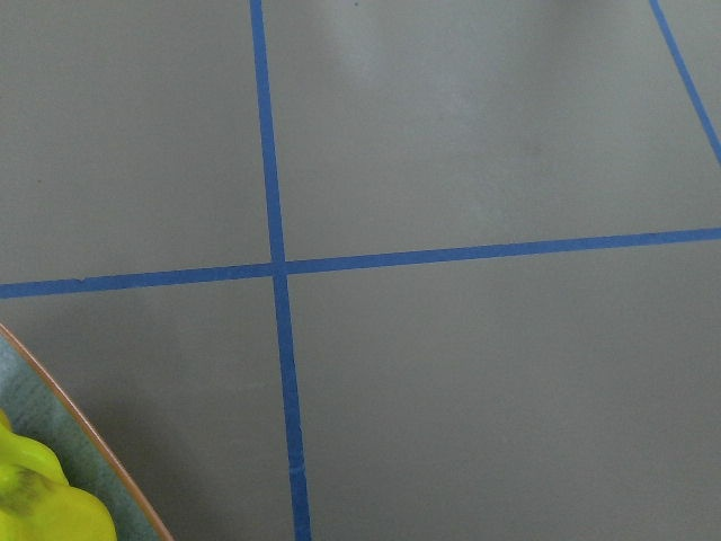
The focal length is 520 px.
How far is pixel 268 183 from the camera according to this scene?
1.320ft

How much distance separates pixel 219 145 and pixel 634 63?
393mm

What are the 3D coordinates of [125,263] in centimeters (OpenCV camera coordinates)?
(-16.5, -0.7, 36.7)

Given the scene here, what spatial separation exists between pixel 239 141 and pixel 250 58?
3.24 inches

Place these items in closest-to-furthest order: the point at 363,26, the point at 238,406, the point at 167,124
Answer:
the point at 238,406
the point at 167,124
the point at 363,26

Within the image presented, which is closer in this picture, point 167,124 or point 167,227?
point 167,227

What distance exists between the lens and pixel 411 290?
1.273 feet

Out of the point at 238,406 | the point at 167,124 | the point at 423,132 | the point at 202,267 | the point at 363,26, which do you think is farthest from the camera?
the point at 363,26

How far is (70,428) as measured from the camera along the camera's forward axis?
275mm

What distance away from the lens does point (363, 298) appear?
1.251ft

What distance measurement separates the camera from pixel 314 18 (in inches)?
18.20

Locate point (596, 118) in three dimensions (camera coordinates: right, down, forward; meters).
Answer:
(0.210, -0.137, 0.465)

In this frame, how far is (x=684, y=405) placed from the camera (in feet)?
1.26

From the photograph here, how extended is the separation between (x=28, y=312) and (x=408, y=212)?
27.6 cm

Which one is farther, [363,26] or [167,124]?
[363,26]

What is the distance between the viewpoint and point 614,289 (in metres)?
0.41

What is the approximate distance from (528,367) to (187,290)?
0.25 m

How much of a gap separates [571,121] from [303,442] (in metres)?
0.35

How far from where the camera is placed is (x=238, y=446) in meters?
0.34

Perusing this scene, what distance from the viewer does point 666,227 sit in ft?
1.43

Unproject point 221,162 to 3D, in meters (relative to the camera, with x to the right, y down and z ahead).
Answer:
(-0.107, -0.085, 0.403)

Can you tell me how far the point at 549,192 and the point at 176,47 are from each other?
33.1cm
